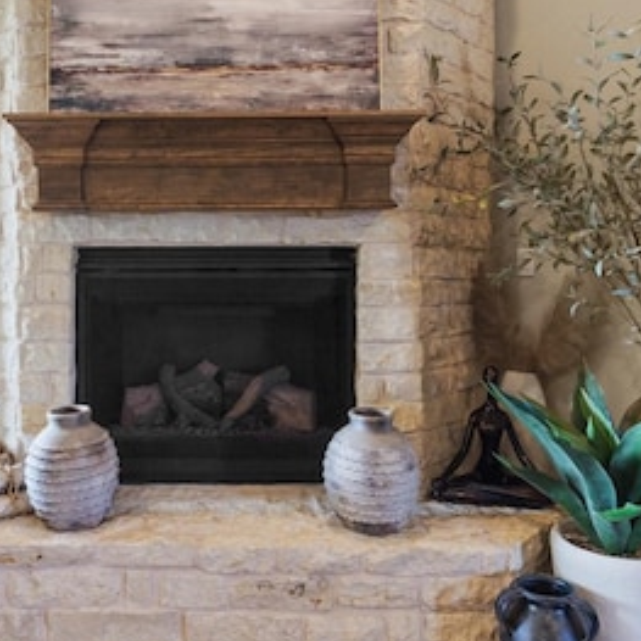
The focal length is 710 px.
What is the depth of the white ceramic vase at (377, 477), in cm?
204.5
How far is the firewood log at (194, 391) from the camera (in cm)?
253.7
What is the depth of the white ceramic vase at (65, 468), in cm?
205.9
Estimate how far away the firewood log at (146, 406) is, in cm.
252.5
